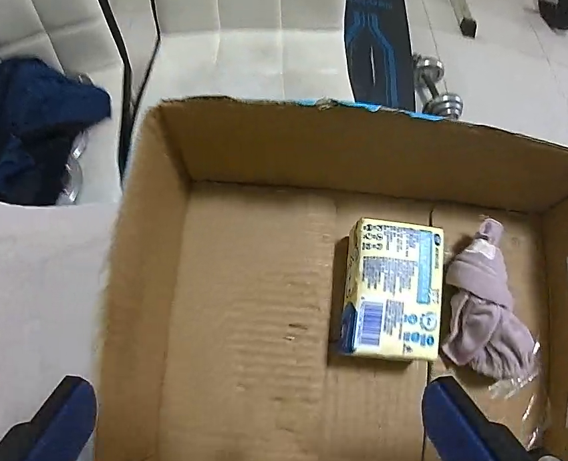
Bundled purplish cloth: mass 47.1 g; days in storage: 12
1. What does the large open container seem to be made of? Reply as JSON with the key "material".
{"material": "cardboard"}
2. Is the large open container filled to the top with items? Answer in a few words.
No, it's mostly empty.
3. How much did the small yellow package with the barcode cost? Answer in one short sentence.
The photo doesn't show what it cost, so I can't tell.
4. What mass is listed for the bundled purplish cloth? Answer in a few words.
47.1 g
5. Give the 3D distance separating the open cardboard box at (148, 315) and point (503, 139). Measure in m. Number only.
0.246
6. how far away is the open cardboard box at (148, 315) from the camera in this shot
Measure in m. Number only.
0.237
